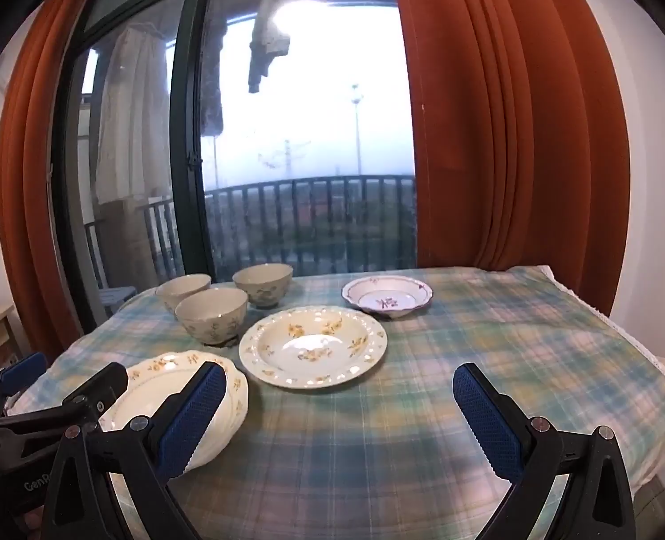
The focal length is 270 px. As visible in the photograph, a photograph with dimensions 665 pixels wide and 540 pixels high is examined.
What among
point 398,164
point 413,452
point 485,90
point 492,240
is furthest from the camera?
point 398,164

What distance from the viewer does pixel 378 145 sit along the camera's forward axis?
72.7 cm

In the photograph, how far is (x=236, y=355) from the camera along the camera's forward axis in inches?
14.61

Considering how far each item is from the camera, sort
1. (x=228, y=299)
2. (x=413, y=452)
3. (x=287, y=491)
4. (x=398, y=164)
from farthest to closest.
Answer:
(x=398, y=164)
(x=228, y=299)
(x=413, y=452)
(x=287, y=491)

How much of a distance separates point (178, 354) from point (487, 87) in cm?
82.1

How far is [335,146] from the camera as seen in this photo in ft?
2.38

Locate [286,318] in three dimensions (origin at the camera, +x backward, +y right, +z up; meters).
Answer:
(-0.412, -0.071, -0.074)

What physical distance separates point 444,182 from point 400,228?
0.23m

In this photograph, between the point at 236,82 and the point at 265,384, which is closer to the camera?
the point at 265,384

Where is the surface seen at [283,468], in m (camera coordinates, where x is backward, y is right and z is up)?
(-0.202, -0.047, -0.183)

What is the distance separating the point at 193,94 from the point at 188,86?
3.5cm

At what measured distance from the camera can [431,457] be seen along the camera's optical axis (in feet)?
0.66

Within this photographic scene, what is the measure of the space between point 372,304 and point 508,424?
455 mm

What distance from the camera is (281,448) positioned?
0.23 meters

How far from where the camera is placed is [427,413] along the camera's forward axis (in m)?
0.26

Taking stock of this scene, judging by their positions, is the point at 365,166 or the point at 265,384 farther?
the point at 365,166

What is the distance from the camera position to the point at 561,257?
59.3 cm

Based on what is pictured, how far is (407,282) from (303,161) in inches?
17.73

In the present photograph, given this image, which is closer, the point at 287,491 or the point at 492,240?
the point at 287,491

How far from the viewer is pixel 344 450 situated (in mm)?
224

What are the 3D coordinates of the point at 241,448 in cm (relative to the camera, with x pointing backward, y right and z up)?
(-22.1, -9.2, -17.6)

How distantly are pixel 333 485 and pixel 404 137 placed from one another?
81.0cm

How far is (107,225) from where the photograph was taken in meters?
0.91
